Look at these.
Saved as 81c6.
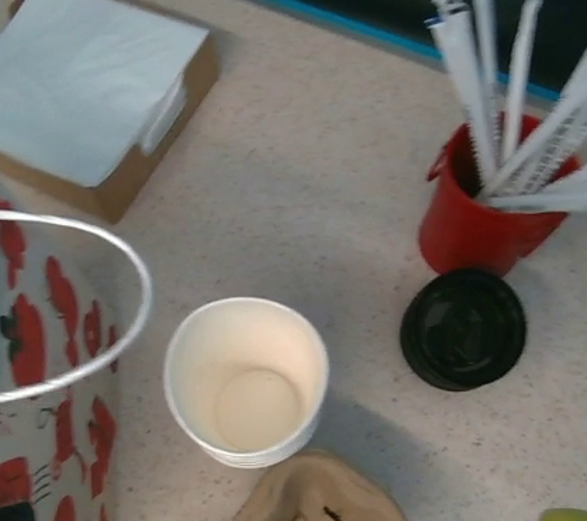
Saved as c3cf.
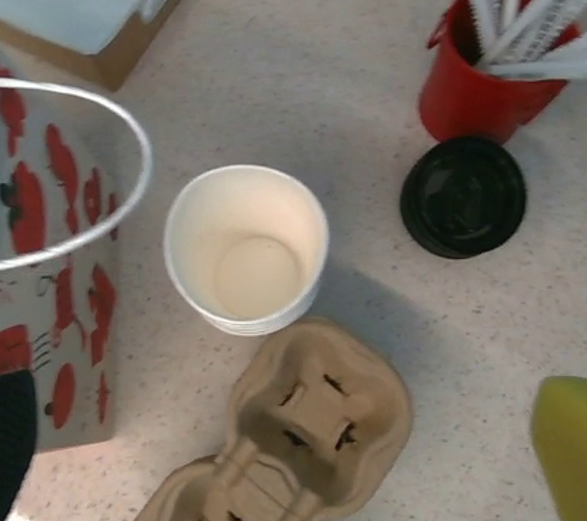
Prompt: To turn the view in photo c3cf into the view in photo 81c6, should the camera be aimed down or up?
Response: up

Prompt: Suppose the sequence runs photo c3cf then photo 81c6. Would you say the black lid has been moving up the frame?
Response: no

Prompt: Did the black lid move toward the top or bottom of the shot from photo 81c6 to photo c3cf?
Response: top

